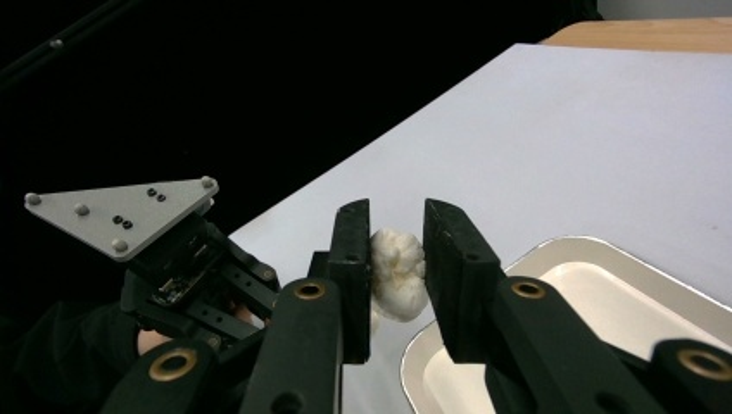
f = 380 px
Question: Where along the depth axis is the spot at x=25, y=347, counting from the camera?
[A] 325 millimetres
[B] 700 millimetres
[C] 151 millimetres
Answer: [A]

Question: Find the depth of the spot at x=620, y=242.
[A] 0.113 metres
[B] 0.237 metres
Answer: [B]

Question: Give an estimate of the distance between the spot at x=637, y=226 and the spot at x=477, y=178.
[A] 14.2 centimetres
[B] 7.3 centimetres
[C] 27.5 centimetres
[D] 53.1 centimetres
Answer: [A]

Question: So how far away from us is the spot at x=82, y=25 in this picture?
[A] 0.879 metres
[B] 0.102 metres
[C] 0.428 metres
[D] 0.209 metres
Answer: [A]

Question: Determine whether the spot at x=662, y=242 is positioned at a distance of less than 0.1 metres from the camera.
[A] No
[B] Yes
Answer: [A]

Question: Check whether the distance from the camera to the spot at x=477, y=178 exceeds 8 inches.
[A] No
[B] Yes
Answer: [B]

